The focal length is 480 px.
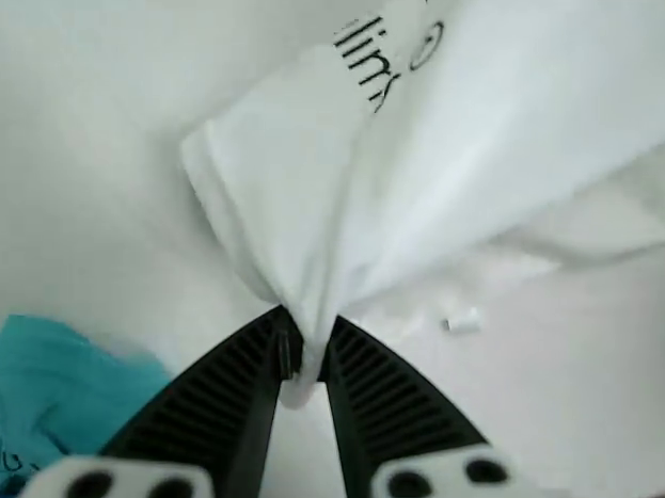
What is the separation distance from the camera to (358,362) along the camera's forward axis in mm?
109

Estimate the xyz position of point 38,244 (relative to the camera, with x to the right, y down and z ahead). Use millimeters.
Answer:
(-141, -2, 233)

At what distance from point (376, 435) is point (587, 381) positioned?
0.17 m

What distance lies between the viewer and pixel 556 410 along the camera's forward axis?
226 millimetres

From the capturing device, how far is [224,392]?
9.5 centimetres

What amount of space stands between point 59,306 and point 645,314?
10.73 inches

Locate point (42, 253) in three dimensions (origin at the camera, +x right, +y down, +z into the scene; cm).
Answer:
(-14.0, 0.2, 23.4)

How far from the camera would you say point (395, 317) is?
0.22 metres

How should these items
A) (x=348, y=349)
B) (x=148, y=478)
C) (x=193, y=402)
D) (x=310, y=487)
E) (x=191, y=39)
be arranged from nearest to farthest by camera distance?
(x=148, y=478), (x=193, y=402), (x=348, y=349), (x=191, y=39), (x=310, y=487)

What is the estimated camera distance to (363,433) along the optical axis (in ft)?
0.29

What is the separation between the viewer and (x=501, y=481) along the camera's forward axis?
0.07 m

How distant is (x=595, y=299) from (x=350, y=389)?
156mm

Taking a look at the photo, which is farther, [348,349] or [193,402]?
[348,349]

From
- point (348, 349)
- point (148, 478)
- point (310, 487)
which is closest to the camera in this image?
point (148, 478)

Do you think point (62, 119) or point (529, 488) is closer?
point (529, 488)

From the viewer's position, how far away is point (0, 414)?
207mm

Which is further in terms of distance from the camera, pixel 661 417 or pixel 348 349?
pixel 661 417

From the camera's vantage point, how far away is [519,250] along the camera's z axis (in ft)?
0.67

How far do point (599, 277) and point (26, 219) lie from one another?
262 millimetres

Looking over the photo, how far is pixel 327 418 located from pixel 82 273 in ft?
0.46

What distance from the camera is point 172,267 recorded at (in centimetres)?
22.8

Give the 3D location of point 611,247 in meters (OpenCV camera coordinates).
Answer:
(0.116, 0.000, 0.201)

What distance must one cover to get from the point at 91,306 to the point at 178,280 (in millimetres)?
48
